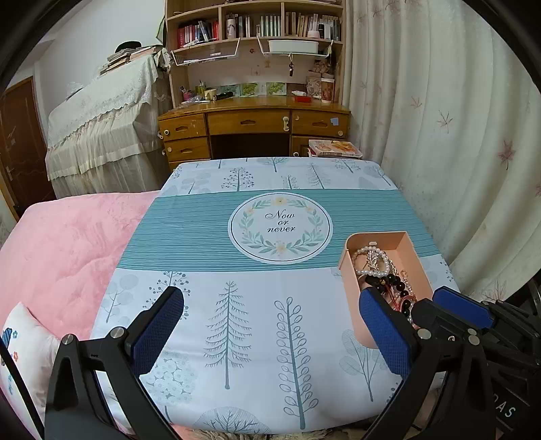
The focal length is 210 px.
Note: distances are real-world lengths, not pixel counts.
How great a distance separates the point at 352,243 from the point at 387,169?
58.2 centimetres

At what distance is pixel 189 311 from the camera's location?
275mm

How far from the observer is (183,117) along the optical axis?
3.498 feet

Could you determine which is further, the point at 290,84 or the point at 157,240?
the point at 290,84

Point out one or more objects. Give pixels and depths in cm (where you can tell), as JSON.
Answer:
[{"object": "bed", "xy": [61, 257]}, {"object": "desk", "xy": [254, 122], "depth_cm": 109.3}, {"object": "curtain", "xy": [439, 118]}]

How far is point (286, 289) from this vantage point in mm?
303

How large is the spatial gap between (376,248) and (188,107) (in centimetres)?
141.4

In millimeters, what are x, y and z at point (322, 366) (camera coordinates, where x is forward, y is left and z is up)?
(216, -68, -172)

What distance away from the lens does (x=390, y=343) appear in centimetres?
6.9

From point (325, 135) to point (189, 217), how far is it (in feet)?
3.27

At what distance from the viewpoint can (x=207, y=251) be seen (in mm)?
360

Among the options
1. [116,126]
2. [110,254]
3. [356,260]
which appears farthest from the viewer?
[116,126]

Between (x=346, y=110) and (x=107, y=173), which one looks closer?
(x=346, y=110)

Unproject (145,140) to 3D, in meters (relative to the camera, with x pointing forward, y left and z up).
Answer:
(1.120, 0.828, 0.596)

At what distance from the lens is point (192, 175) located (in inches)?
22.22

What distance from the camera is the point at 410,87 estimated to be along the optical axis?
0.46 metres

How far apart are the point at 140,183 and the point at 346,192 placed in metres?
1.38

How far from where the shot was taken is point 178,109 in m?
1.15
